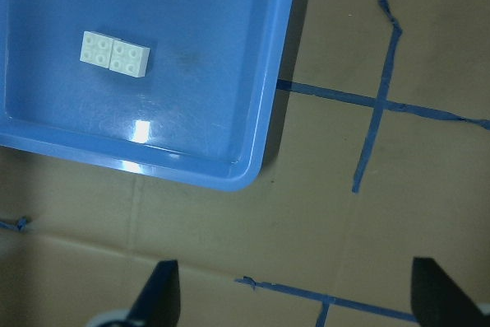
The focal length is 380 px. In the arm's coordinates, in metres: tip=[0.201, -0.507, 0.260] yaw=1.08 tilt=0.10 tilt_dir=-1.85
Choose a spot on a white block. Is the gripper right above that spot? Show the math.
White block: pixel (128, 61)
Where the gripper would land: (300, 149)
Offset right in the image ≈ -0.180 m
Offset up in the image ≈ 0.099 m
Image right, in the arm's axes = (cos(yaw), sin(yaw)) = (cos(1.08), sin(1.08)) = (0.471, 0.882)
Image up, in the arm's axes = (-sin(yaw), cos(yaw)) = (-0.882, 0.471)
Move = offset right · image right + offset up · image up = -0.180 · (0.471, 0.882) + 0.099 · (-0.882, 0.471) = (-0.172, -0.112) m
New position = tip + move = (0.201, -0.507) + (-0.172, -0.112) = (0.029, -0.619) m
Length of the move = √((-0.172)² + (-0.112)²) = 0.205 m
Lined up (within 0.02 m)? 0.205 ≥ 0.02, so no
